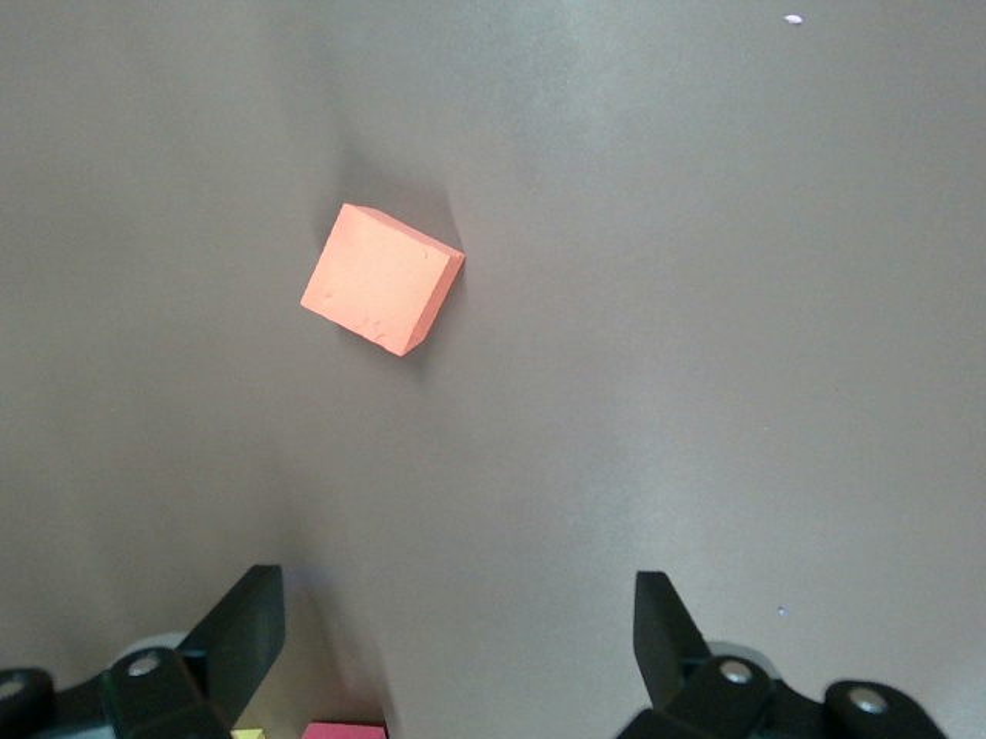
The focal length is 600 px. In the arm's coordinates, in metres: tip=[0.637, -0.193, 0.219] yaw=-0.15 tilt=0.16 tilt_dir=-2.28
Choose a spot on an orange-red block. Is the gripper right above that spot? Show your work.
Orange-red block: at (381, 279)
Spot straight below the gripper: (510, 396)
Error right in the image ≈ -0.063 m
Error up in the image ≈ 0.080 m
Image right, in the arm's axes = (cos(yaw), sin(yaw)) = (cos(-0.15), sin(-0.15)) = (0.989, -0.149)
Image up, in the arm's axes = (-sin(yaw), cos(yaw)) = (0.149, 0.989)
Move = error right × image right + error up × image up = -0.063 × (0.989, -0.149) + 0.080 × (0.149, 0.989) = (-0.050, 0.089) m
Goal = tip + move = (0.637, -0.193) + (-0.050, 0.089) = (0.587, -0.104) m
Length of the move = √((-0.050)² + 0.089²) = 0.102 m
Lined up (within 0.02 m)? 0.102 ≥ 0.02, so no
